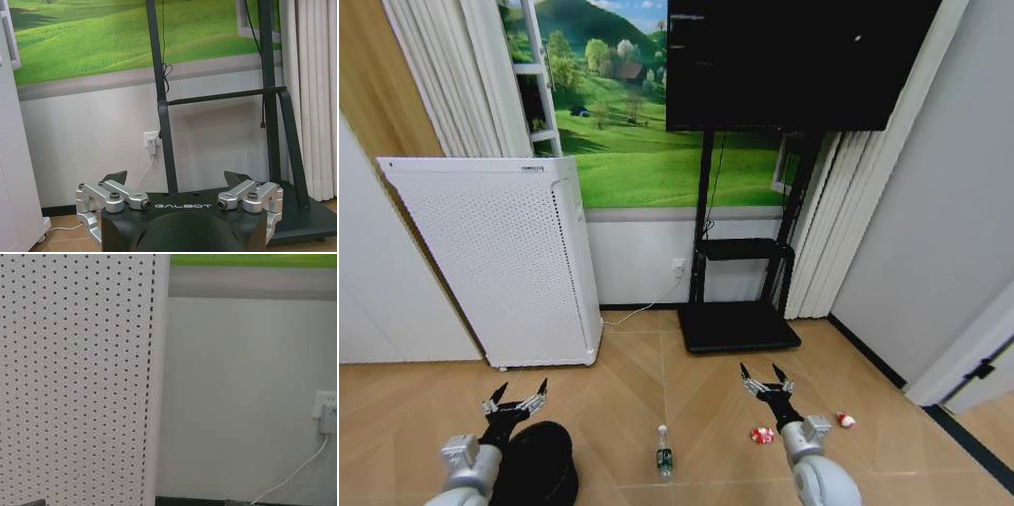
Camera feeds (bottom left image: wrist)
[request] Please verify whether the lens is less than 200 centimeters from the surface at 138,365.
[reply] yes
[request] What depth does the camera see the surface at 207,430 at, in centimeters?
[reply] It's about 121.7 centimeters away.
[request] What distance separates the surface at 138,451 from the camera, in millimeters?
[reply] Maybe 665 millimeters.
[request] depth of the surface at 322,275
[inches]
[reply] The surface at 322,275 sits about 45.5 inches away.
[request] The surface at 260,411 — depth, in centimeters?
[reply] It's roughly 121.3 centimeters from the lens.
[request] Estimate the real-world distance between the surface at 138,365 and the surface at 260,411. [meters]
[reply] Around 0.670 meters.
